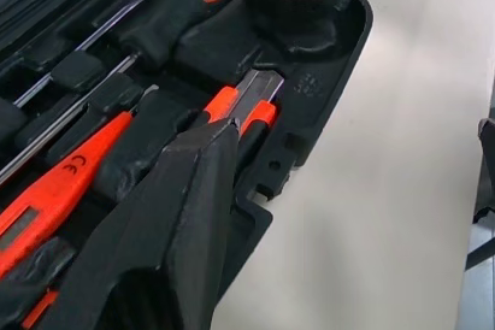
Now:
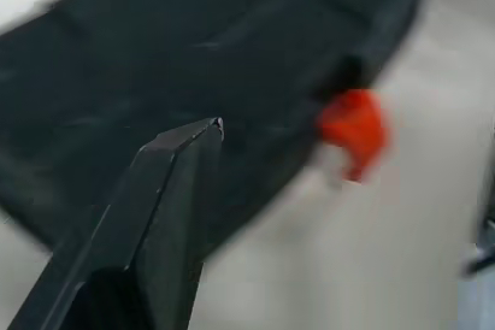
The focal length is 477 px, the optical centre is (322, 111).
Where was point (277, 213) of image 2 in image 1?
hidden
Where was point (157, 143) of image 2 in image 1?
on the gripper
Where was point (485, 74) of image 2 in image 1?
[464, 48]
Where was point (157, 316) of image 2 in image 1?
on the gripper
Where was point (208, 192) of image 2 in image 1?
on the gripper
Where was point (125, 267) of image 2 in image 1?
on the gripper
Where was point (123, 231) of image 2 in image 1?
on the gripper
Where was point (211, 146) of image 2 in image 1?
on the gripper
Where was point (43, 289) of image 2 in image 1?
on the gripper
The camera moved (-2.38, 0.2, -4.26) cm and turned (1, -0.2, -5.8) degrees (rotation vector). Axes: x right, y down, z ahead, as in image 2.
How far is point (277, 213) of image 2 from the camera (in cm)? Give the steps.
Same point in image 1: hidden, so can't triangulate
Estimated depth: about 23.1 cm
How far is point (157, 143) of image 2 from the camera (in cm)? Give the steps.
Same point in image 1: it moves with the camera, so can't triangulate
Estimated depth: about 7.9 cm
